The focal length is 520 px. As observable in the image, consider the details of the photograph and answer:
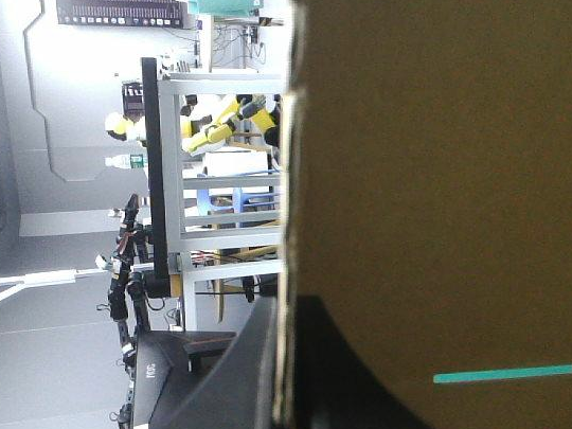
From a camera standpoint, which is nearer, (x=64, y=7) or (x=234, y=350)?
(x=234, y=350)

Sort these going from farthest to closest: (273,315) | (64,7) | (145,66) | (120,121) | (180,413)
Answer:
(64,7) > (120,121) > (145,66) > (273,315) > (180,413)

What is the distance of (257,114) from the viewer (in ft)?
11.662

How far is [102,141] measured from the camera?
16.856 ft

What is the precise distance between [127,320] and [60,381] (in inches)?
64.10

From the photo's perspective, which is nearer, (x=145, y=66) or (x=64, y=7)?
(x=145, y=66)

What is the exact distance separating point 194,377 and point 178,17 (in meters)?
3.962

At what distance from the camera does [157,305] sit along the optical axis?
2383mm

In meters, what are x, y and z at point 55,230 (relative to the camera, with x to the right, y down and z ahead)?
(-2.318, 0.158, 5.311)

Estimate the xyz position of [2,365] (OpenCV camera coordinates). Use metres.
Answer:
(-1.917, 1.025, 3.616)

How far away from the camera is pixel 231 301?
12.052ft

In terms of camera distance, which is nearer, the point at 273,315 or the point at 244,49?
the point at 273,315

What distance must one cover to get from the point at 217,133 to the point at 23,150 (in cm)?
259.4

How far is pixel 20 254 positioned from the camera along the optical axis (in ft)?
16.269

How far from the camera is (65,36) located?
4763 mm

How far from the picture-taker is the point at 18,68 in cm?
478.0

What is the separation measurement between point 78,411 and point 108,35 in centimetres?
327.6

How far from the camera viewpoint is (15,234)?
5227 millimetres

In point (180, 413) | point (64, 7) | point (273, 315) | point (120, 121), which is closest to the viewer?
point (180, 413)

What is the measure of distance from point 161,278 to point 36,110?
3.577 metres

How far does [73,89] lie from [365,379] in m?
5.386

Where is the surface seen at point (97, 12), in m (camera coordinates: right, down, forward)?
(-1.706, -1.841, 4.734)

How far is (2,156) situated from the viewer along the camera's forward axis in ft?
16.455
